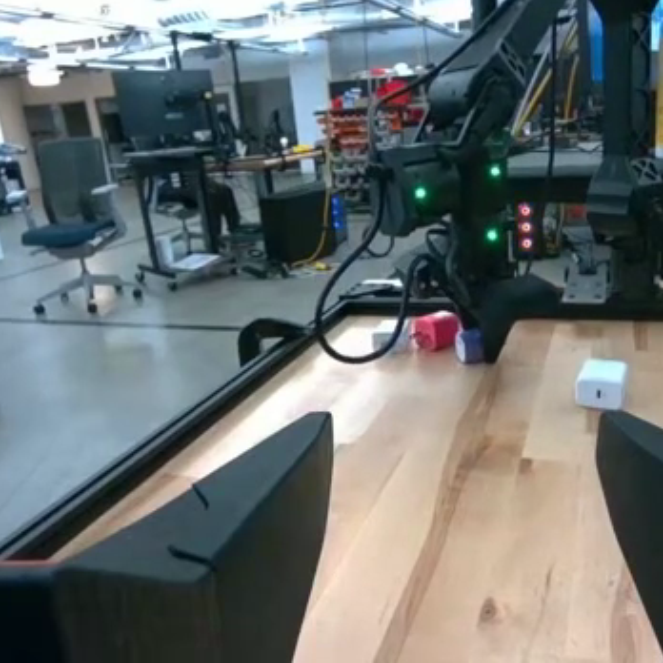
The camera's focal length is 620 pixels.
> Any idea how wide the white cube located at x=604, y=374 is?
about 1.5 inches
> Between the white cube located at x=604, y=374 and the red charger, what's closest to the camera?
the white cube
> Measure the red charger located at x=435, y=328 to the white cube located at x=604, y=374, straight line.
about 8.3 inches
